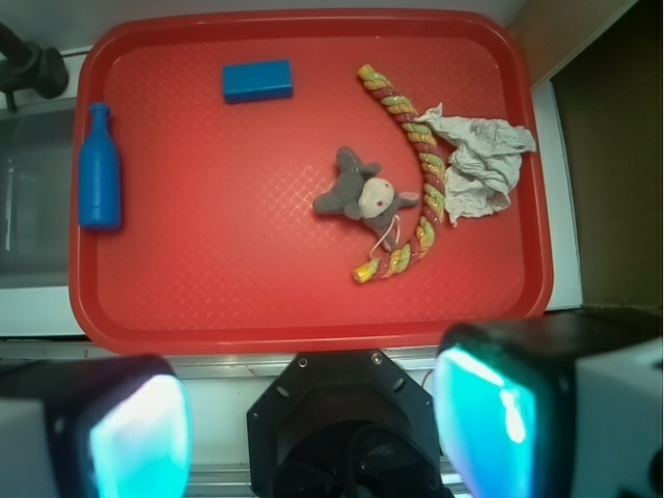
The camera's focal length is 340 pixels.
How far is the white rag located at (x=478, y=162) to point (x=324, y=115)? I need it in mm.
Straight line: 141 mm.
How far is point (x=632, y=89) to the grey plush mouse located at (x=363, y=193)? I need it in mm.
Straight line: 221 mm.
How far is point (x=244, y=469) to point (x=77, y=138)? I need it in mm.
Straight line: 321 mm.
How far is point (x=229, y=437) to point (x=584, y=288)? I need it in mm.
Straight line: 347 mm.
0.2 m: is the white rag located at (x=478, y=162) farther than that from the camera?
yes
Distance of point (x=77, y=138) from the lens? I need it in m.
Looks like 0.285 m.
